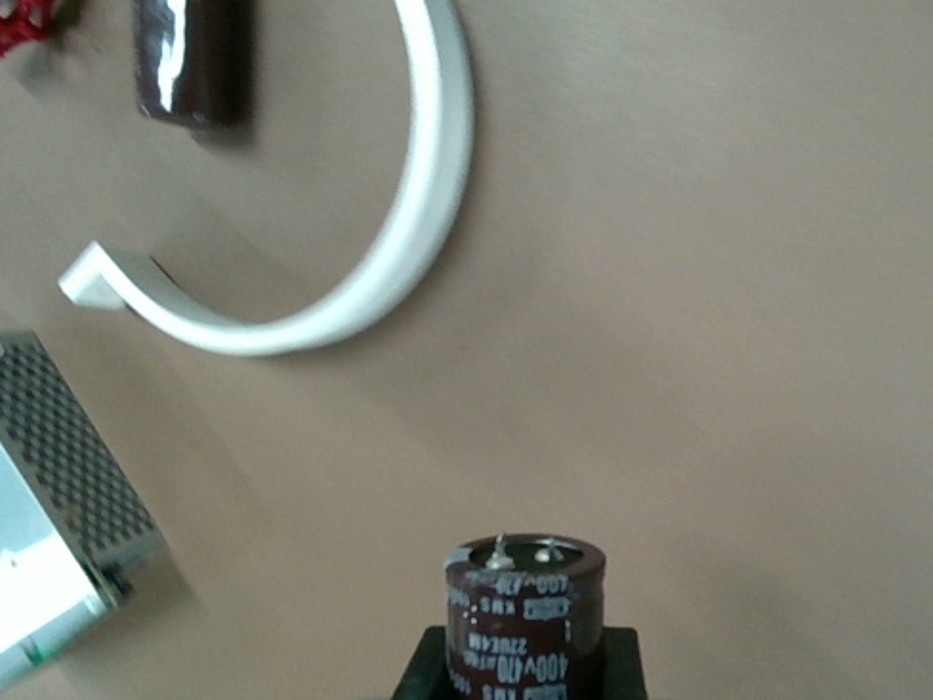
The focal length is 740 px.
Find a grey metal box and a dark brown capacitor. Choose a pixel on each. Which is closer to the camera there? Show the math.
Grey metal box: at (35, 504), depth ≈ 28.2 cm
Dark brown capacitor: at (518, 657), depth ≈ 12.6 cm
Compare the depths: 12.6 < 28.2
Answer: dark brown capacitor
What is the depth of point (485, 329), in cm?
25.7
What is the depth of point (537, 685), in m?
0.13
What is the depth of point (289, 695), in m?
0.31
